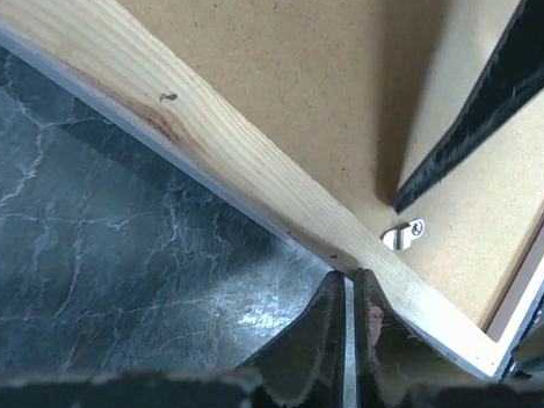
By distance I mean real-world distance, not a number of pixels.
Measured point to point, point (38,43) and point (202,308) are 3.1 inches apart.
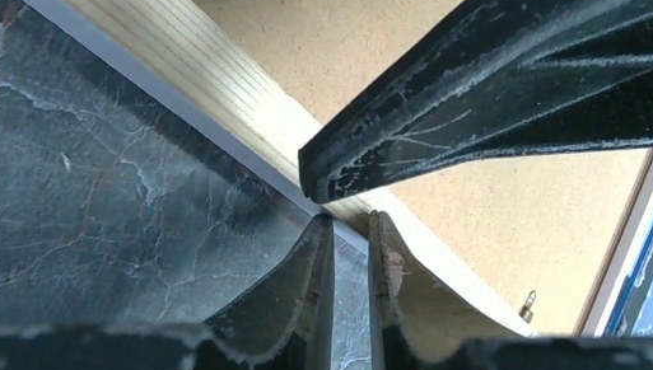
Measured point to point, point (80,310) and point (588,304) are 11.8 inches apart.
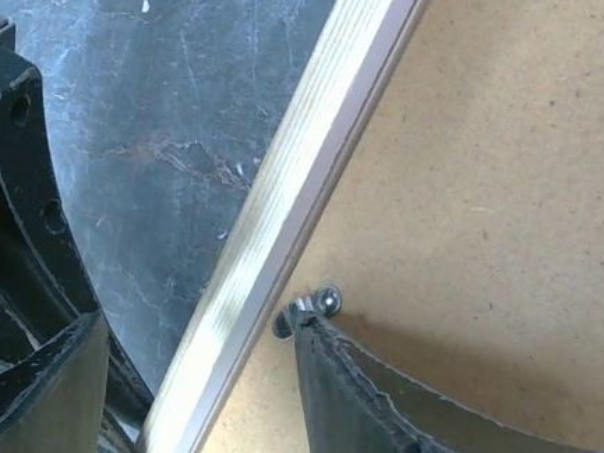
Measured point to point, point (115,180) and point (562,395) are 6.7 inches apart.
